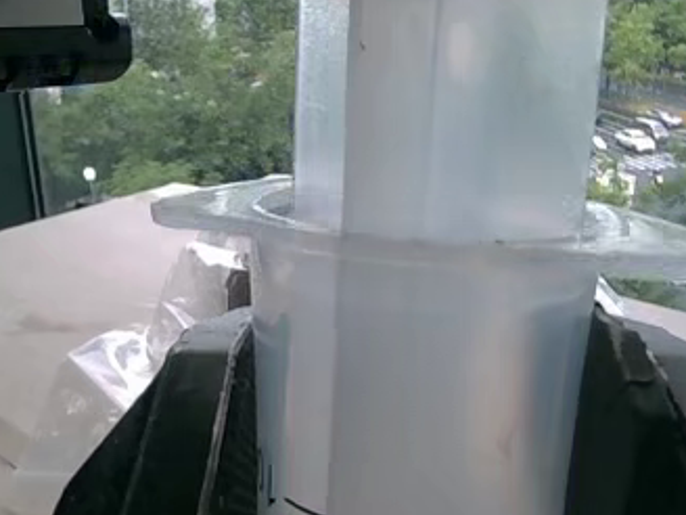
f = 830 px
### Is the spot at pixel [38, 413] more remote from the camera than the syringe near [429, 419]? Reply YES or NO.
YES.

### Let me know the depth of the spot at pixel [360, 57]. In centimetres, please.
About 7.6 centimetres.

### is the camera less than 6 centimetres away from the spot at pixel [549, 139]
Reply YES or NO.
NO.

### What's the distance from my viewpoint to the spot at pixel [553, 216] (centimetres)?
I'd say 8.0 centimetres.

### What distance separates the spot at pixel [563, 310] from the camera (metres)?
Its depth is about 0.079 metres.

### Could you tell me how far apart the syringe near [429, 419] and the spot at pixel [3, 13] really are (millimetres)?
About 68 millimetres, straight-line.

